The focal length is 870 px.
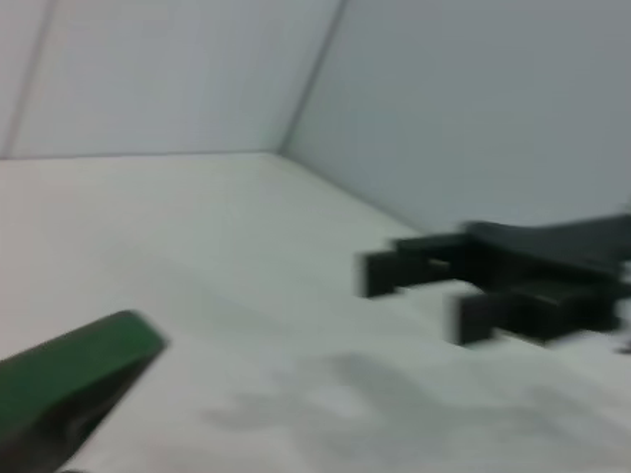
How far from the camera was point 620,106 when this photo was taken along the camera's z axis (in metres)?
0.769

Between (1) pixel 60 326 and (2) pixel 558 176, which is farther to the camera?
(2) pixel 558 176

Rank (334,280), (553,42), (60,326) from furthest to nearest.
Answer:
1. (553,42)
2. (334,280)
3. (60,326)

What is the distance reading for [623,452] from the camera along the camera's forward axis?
0.554 metres

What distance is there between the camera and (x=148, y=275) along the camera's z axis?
496 mm

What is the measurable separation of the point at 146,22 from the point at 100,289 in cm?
23.1

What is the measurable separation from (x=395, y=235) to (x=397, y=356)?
27.7cm

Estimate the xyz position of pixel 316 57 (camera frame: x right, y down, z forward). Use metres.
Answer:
(0.002, -0.177, 0.875)

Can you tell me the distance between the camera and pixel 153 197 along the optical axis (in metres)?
0.617

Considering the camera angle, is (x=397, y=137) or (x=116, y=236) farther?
(x=397, y=137)

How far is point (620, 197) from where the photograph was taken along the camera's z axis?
0.775 metres

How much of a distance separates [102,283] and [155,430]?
0.126 m

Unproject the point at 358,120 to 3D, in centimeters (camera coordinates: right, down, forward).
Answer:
(4.3, -11.5, 86.9)

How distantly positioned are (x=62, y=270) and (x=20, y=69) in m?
0.142

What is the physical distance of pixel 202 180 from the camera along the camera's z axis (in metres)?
0.701

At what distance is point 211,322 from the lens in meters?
0.475

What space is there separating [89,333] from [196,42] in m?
0.456

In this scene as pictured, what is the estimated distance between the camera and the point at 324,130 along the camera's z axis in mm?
885

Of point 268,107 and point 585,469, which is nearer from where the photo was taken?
point 585,469

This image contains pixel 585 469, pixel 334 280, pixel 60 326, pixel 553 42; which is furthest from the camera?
pixel 553 42

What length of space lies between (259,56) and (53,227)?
327 millimetres

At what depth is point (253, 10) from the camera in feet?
2.379

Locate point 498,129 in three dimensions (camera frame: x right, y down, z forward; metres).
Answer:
(0.171, -0.100, 0.814)
